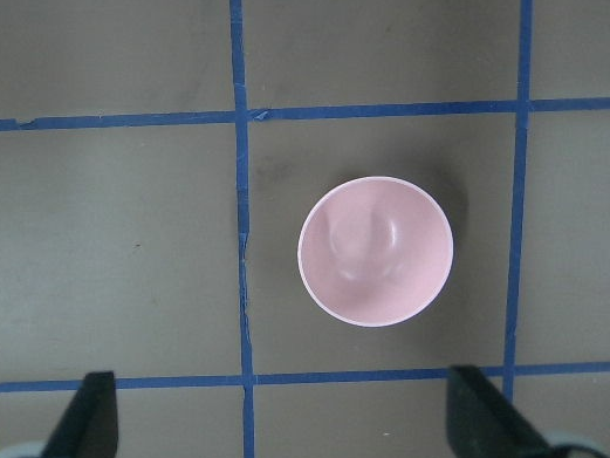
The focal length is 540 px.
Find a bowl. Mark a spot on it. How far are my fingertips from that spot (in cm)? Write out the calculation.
Where the fingertips would meet: at (278, 381), depth ≈ 16.0 cm
Bowl: at (377, 241), depth ≈ 46.9 cm
Forward = object depth − fingertip depth = 46.9 − 16.0 = 30.9 cm
Right of the fingertips ≈ 10.9 cm
Down from the fingertips ≈ -0.9 cm
Distance = √(forward² + right² + down²) = √(30.9² + 10.9² + (-0.9)²) = 32.8 cm
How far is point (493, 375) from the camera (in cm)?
49.2
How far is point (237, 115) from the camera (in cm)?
45.4
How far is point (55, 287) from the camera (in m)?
0.478
